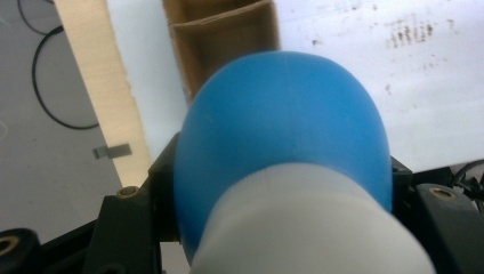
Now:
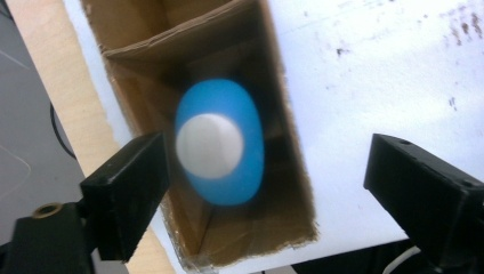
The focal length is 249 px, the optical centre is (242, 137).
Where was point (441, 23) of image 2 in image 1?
[385, 30]
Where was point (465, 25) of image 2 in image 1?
[400, 34]
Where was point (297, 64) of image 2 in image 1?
[282, 48]
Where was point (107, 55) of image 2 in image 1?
[174, 26]
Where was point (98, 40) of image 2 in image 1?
[167, 16]
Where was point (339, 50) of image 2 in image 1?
[314, 41]
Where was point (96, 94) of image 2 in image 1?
[117, 55]
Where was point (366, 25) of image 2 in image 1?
[335, 25]
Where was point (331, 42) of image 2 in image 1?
[309, 35]
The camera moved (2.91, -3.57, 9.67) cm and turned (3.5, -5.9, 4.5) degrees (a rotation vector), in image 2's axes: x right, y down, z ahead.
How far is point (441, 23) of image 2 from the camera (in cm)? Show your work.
Match in image 1: (385, 30)
Lens distortion: small
With the camera's turn undone = (385, 30) rotated by (-3.5, 5.9, -4.5) degrees = (408, 29)
Disparity in x = 408 − 441 = -33 px
Pixels from centre = 408 − 242 = 166 px
Depth = (focal length × move right − pixels from centre × move ahead) / disparity = (249 × 2.91 − 166 × 9.67) / (-33) = (724.59 − 1605.22) / (-33) = -880.63 / (-33) = 26.7 cm
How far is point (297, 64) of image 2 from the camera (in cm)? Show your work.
Match in image 1: (282, 48)
Lens distortion: small
With the camera's turn undone = (282, 48) rotated by (-3.5, 5.9, -4.5) degrees = (301, 59)
Disparity in y = 59 − 64 = -5 px, too small to triangulate
Estimated depth ≈ 29.3 cm
